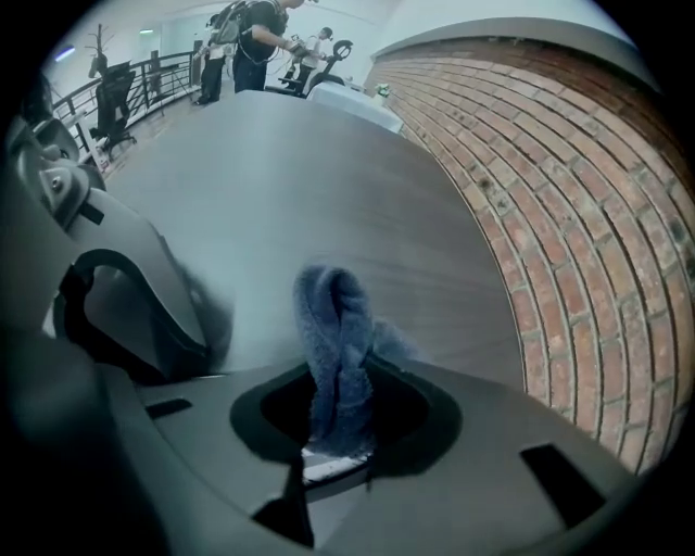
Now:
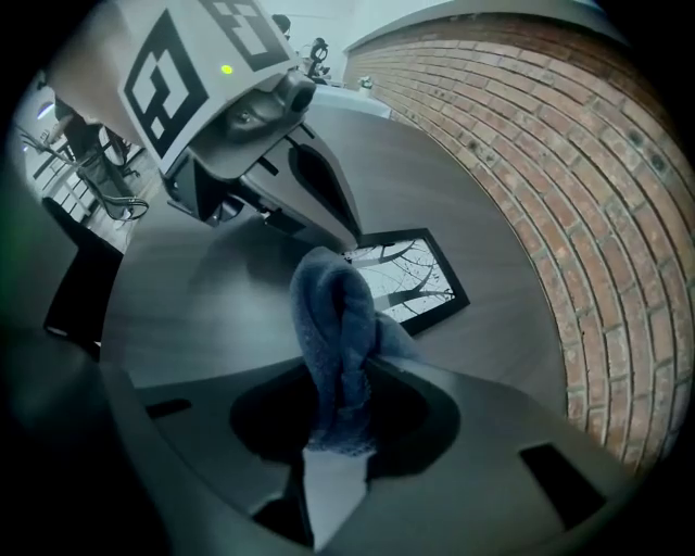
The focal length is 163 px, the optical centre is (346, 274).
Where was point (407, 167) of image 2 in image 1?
[396, 204]
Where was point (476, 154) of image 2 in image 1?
[486, 195]
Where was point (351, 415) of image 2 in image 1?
on the gripper
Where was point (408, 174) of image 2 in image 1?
[394, 216]
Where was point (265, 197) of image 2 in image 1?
moved
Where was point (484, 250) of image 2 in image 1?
[468, 345]
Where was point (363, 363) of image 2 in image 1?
on the gripper
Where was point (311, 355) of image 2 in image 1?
on the gripper
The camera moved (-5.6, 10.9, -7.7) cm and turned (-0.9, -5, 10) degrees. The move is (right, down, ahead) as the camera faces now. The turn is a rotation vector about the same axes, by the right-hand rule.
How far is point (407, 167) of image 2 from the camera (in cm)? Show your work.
In image 1: (396, 204)
Lens distortion: too large to triangulate
Estimated depth: about 32.3 cm
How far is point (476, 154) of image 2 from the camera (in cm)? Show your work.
In image 1: (486, 195)
Lens distortion: too large to triangulate
Estimated depth: about 41.1 cm
